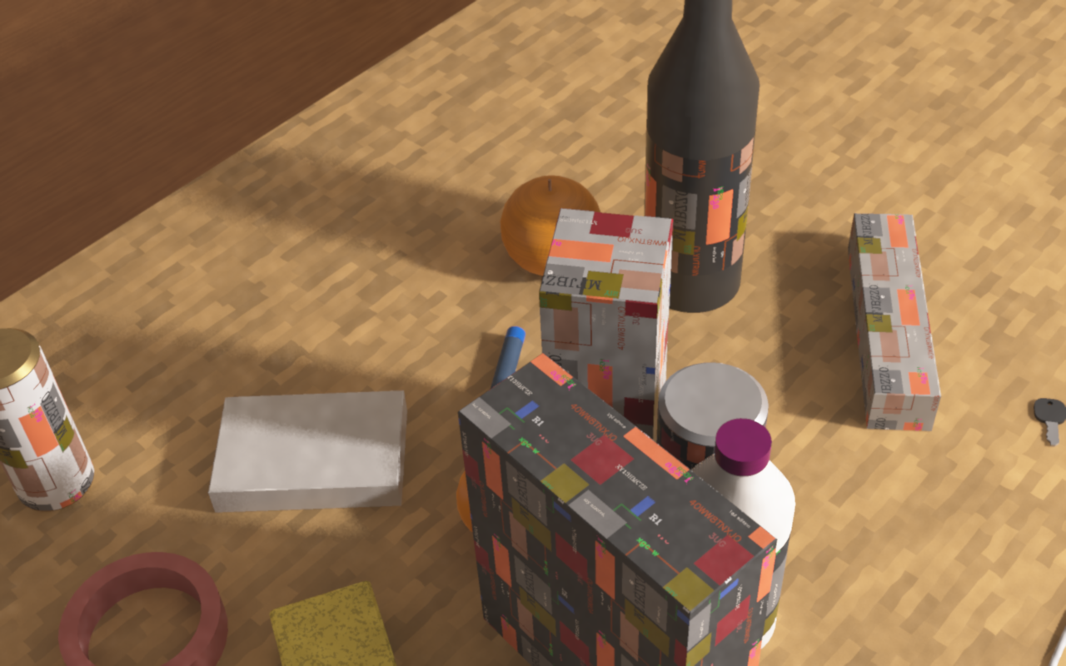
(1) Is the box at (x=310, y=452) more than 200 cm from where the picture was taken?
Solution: nope
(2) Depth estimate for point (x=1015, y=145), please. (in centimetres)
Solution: 117
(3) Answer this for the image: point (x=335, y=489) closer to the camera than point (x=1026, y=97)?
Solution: yep
